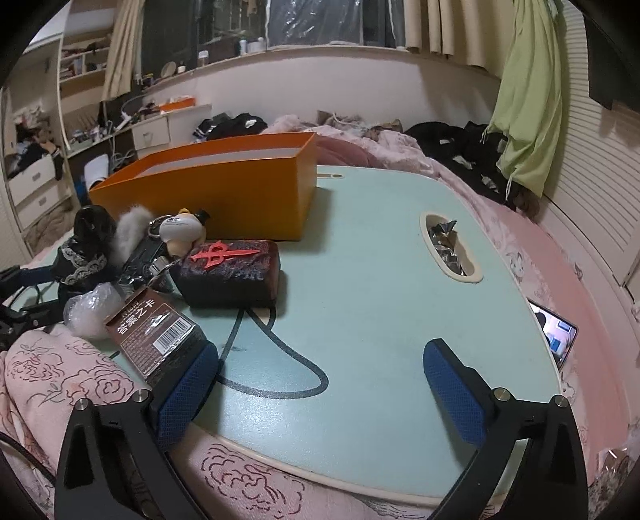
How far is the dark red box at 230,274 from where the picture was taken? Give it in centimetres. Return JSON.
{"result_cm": 12.8}
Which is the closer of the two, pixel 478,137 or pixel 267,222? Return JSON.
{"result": "pixel 267,222"}
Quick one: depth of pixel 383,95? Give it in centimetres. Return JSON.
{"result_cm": 104.6}
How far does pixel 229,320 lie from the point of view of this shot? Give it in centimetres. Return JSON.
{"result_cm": 13.5}
